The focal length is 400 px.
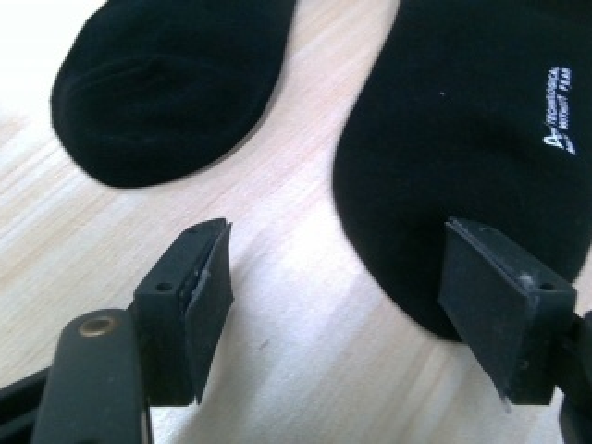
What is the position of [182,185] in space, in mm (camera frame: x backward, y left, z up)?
(-129, 36, 12)

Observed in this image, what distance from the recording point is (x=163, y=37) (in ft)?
0.52

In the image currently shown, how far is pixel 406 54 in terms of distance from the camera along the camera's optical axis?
0.15 m

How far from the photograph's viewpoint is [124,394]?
0.05 meters

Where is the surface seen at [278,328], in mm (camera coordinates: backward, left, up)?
(-108, 5, -29)

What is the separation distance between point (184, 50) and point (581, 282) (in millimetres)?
156

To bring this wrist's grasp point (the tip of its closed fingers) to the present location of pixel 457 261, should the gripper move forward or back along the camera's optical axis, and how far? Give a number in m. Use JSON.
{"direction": "back", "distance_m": 0.026}

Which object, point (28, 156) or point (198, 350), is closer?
point (198, 350)

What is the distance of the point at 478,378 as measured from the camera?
10.3 centimetres

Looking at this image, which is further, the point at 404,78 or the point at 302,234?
the point at 404,78

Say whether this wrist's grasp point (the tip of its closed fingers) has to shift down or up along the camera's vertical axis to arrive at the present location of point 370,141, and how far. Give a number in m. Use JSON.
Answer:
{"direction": "up", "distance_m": 0.034}

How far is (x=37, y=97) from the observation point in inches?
5.82

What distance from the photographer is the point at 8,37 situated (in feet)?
0.54

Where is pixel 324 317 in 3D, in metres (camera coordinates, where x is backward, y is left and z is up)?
(-0.109, -0.008, -0.026)

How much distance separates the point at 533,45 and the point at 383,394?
0.14m

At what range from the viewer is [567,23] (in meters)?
0.16

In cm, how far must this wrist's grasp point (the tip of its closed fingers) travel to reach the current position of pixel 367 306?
1.9

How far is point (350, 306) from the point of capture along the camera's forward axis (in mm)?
111

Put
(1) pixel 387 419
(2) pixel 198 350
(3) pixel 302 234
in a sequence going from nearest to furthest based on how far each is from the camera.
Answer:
(2) pixel 198 350 → (1) pixel 387 419 → (3) pixel 302 234

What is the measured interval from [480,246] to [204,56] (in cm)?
12.3

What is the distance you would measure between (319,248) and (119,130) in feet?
0.26

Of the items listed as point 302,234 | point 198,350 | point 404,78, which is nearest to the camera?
point 198,350

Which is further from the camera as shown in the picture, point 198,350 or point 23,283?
point 23,283

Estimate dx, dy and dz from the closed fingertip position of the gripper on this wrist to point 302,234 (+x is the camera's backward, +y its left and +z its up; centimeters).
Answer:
(-0.8, 0.8, 0.4)

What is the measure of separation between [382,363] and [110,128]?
0.12 meters

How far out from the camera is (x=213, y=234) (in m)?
0.09

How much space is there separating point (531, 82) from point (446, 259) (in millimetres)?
92
